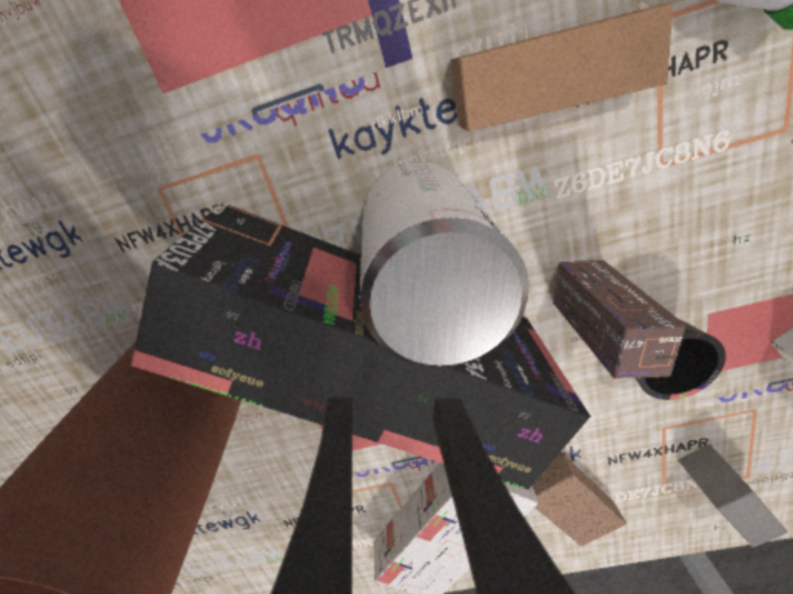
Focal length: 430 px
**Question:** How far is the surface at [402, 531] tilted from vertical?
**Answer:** ~0°

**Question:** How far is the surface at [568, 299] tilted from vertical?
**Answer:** ~0°

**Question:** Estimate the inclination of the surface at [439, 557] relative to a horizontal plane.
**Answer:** ~0°

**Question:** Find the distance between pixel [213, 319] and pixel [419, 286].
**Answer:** ~9.7 centimeters

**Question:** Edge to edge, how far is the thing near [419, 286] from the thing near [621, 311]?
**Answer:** ~7.0 centimeters

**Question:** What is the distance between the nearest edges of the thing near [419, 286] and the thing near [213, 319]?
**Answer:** ~0.6 centimeters

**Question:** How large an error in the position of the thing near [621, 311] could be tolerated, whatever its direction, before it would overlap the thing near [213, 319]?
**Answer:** ~2.0 centimeters

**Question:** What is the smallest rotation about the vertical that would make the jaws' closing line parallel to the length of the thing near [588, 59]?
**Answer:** ~14°

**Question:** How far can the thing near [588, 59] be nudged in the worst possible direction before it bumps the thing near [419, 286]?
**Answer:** ~2.4 centimeters

